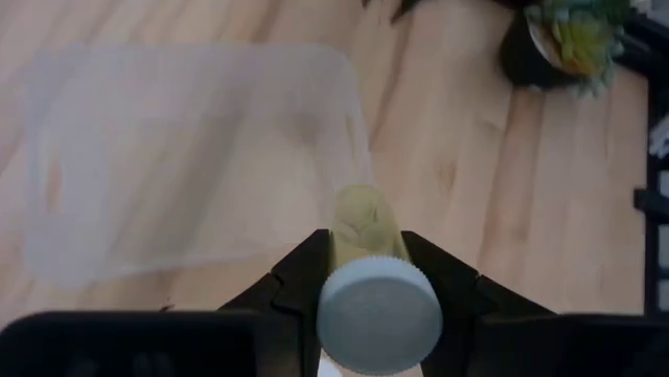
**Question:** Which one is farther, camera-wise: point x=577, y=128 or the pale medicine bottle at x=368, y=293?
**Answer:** Point x=577, y=128.

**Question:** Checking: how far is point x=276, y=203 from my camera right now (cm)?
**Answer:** ~28.3 centimeters.

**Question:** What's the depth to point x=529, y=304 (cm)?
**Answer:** ~6.3 centimeters.

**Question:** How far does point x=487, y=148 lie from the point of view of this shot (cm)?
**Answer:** ~35.1 centimeters.

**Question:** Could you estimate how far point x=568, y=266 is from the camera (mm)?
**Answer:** ~343 millimeters.

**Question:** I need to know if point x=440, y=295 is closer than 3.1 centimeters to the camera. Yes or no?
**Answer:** No.

